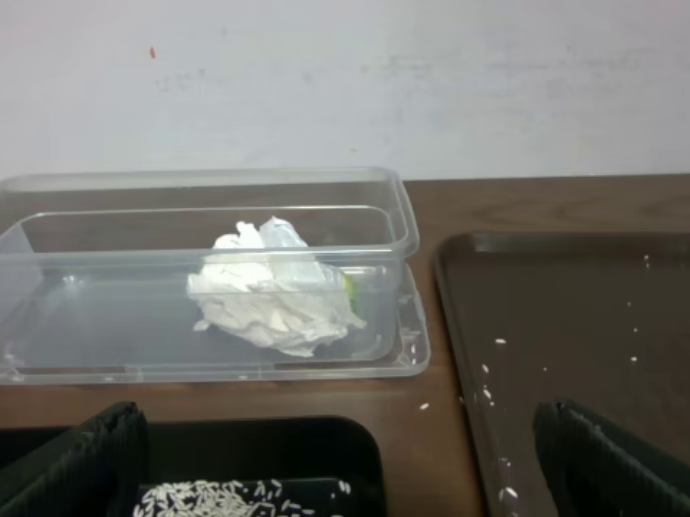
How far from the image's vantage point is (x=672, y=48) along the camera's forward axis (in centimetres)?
53.9

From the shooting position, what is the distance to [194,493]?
0.819ft

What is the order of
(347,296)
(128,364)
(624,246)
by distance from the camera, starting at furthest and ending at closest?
(624,246), (128,364), (347,296)

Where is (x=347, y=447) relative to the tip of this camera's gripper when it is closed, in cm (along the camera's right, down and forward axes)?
(0.3, 6.6, 15.1)

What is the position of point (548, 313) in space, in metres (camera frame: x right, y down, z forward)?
(0.163, 0.044, 0.375)

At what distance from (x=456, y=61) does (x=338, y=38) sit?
0.455ft

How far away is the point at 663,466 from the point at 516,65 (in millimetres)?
563

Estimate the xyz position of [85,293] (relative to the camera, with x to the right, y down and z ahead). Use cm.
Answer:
(-15.9, 2.2, 28.2)

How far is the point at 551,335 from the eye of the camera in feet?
1.16

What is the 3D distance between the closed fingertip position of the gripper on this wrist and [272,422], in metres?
0.16

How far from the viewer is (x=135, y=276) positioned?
273 mm

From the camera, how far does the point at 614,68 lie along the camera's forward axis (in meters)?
0.55

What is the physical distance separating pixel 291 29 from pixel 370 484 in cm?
47.2

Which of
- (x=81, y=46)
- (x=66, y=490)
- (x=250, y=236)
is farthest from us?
(x=81, y=46)

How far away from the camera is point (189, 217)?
39.6 cm

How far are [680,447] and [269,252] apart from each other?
0.865 ft

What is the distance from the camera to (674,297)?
1.280ft

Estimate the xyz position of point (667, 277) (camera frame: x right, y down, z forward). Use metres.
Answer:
(0.286, 0.017, 0.414)

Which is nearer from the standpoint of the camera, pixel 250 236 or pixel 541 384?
pixel 541 384

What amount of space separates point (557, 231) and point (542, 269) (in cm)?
8.6

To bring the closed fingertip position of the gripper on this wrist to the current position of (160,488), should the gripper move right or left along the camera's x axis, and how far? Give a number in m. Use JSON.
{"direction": "left", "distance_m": 0.099}

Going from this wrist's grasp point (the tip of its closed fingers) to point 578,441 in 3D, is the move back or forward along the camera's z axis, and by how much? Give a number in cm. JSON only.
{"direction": "back", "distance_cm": 1.8}

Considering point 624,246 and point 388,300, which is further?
point 624,246

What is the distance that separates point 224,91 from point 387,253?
378 mm

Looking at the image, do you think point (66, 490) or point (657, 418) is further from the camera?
point (657, 418)

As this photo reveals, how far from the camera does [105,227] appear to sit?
1.301 ft

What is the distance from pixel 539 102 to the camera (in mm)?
567
